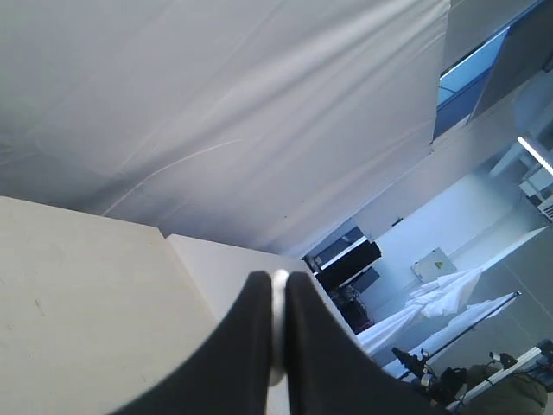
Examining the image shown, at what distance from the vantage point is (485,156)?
4.282 metres

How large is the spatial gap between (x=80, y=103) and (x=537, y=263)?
4.834 meters

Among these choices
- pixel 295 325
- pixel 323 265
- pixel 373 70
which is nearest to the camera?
pixel 295 325

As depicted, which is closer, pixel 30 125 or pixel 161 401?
pixel 161 401

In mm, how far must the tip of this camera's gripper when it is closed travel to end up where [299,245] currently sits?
2188

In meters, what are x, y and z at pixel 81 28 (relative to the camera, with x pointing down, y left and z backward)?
(-0.230, 0.279, -0.618)

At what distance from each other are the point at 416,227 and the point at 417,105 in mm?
4122

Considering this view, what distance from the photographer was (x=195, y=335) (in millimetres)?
824

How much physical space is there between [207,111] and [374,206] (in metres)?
3.365

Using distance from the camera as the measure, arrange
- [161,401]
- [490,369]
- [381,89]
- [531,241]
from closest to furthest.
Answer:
[161,401]
[381,89]
[490,369]
[531,241]

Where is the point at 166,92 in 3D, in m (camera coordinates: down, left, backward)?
(-0.183, 0.209, -0.817)

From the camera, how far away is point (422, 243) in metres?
5.506

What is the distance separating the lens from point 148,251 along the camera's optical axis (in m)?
0.900

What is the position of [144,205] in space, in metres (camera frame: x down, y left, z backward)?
(0.044, 0.333, -1.083)

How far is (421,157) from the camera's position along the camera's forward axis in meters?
2.372

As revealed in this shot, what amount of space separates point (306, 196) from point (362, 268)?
391.8cm

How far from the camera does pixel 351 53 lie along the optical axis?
3.604 ft

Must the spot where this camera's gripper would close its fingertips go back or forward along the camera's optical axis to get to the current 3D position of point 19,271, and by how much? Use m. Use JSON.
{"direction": "forward", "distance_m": 0.426}

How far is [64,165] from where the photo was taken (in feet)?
2.668

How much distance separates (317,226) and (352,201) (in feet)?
0.763

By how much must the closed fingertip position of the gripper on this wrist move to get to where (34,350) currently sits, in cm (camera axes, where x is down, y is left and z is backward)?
(15.0, 27.2, -36.2)

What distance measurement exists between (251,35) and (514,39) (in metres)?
2.459

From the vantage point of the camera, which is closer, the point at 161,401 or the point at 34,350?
the point at 161,401

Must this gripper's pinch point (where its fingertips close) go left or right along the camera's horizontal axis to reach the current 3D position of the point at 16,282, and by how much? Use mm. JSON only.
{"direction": "left", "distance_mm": 320}

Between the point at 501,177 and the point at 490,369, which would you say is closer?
the point at 490,369

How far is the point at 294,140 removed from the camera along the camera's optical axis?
1301 millimetres

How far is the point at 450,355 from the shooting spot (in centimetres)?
385.8
